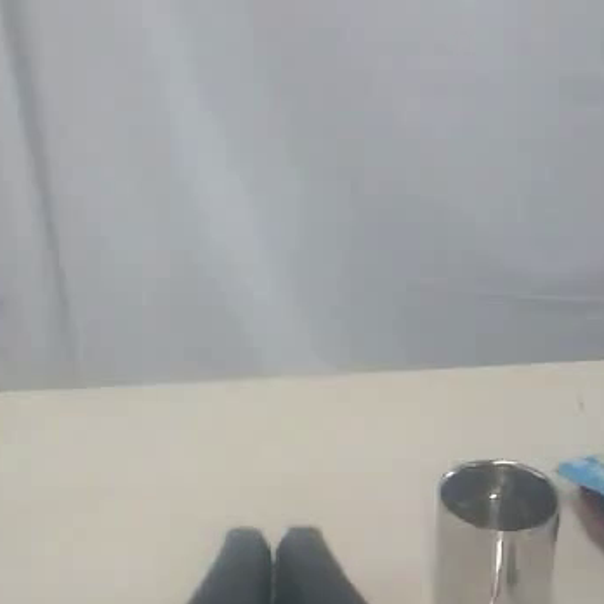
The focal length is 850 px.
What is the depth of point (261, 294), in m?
1.136
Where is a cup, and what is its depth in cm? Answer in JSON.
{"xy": [498, 507], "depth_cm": 51.4}
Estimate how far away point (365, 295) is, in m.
1.144
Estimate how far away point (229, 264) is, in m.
1.114
